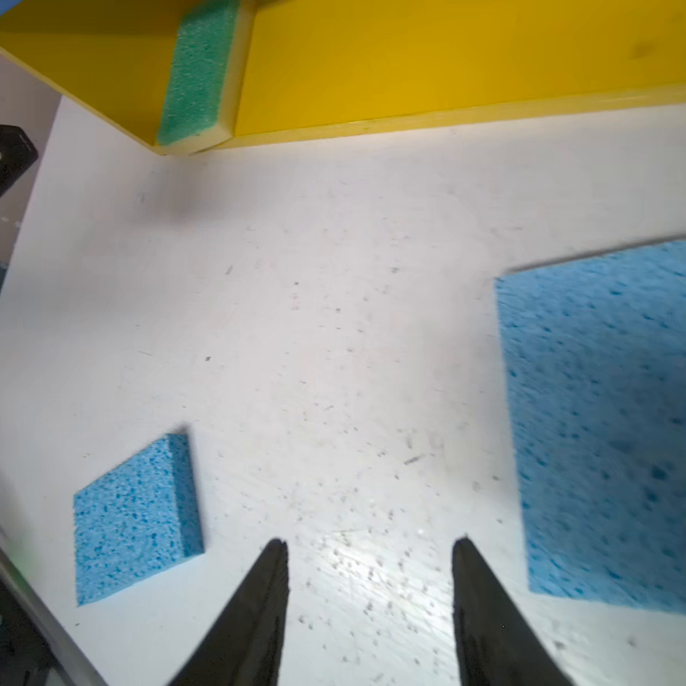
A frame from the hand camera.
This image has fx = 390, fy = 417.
- A point one quarter of the way from the blue sponge at 647,522 toward the green sponge at 216,27 lies on which side of the blue sponge at 647,522, left or right? Format: JSON
- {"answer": "left"}
- If someone denied that the blue sponge at 647,522 is nearer the camera than the green sponge at 216,27, would they be right or wrong? Format: JSON
- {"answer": "wrong"}
- To bring the camera into contact with one of the blue sponge at 647,522 or the green sponge at 216,27, which needs more travel? Format: JSON
- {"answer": "the green sponge"}
- With scissors working down from the picture's top, which of the green sponge at 216,27 or the blue sponge at 647,522 do they reach first? Format: JSON
- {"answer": "the green sponge"}
- If this image were a map with north pointing down, which of the blue sponge at 647,522 or the green sponge at 216,27 would lie further north? Format: JSON
- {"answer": "the blue sponge"}
